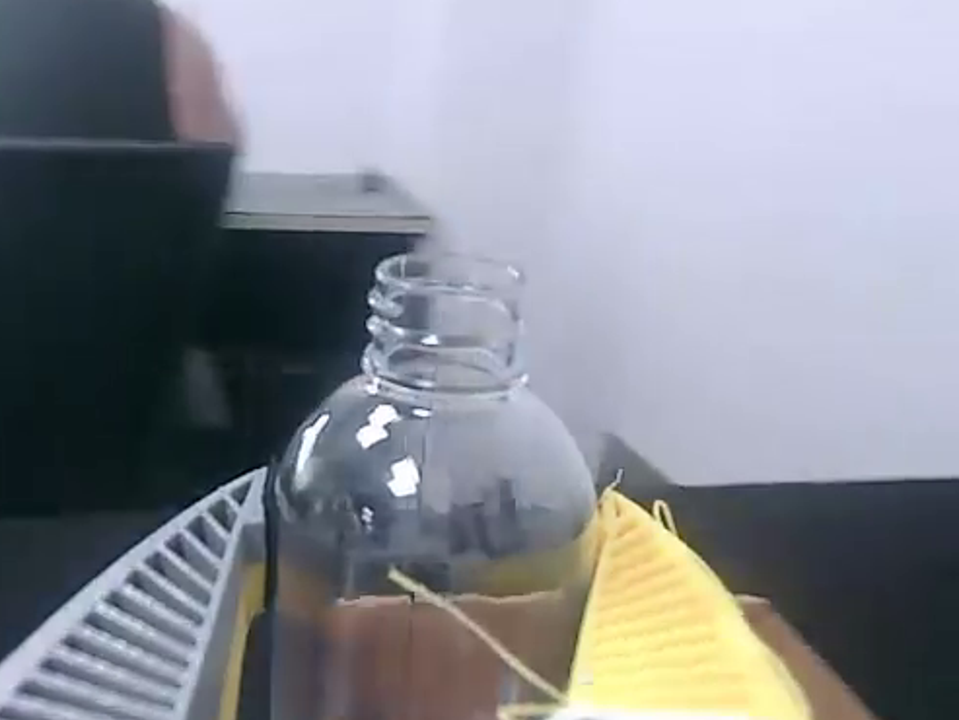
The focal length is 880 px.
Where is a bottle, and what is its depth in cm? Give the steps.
Position in the image: (434, 469)
Opposite edges: (275, 532), (596, 532)
Span in pixels = 596 - 275 = 321 px
Actual span ≈ 4.2 cm
Distance from the camera = focal length · actual span / span in pixels = 880 · 4.2 / 321 = 11.5 cm
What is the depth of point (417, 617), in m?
0.108
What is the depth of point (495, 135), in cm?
196.6
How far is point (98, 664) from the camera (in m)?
0.089
